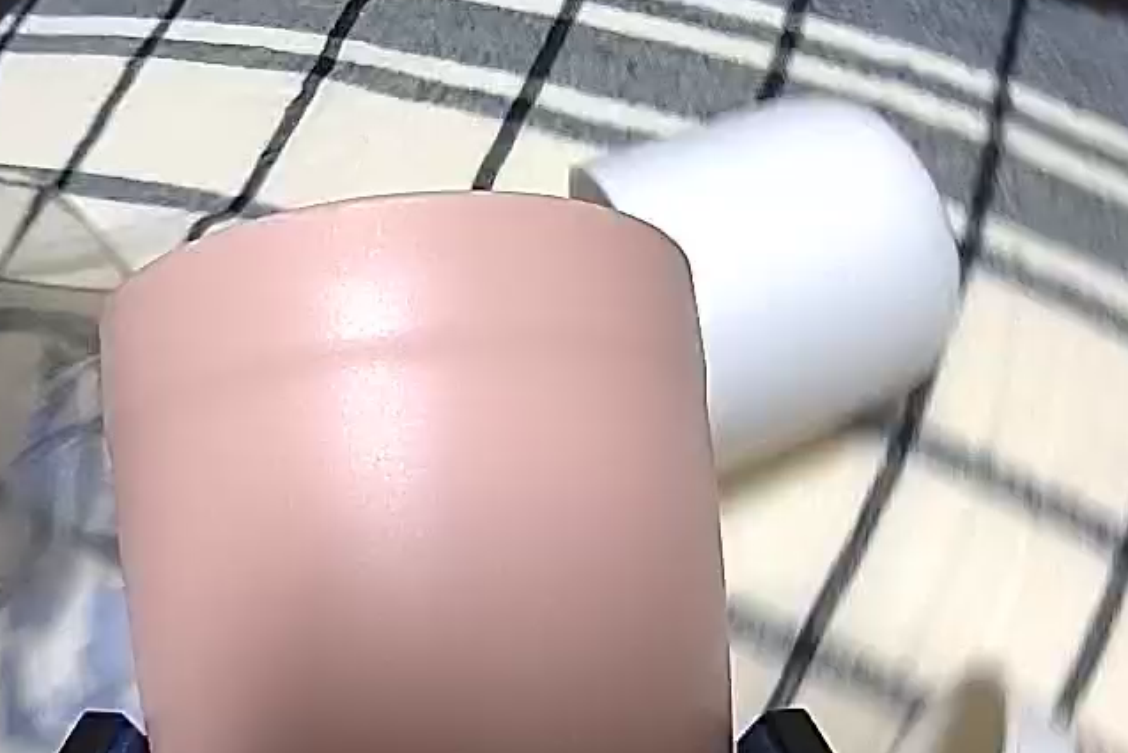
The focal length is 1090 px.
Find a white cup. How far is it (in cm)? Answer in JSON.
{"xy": [815, 236], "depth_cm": 18.6}
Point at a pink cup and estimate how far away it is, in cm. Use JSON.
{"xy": [411, 443], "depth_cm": 9.5}
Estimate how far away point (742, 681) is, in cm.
22.4
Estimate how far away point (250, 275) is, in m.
0.098
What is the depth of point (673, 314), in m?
0.109
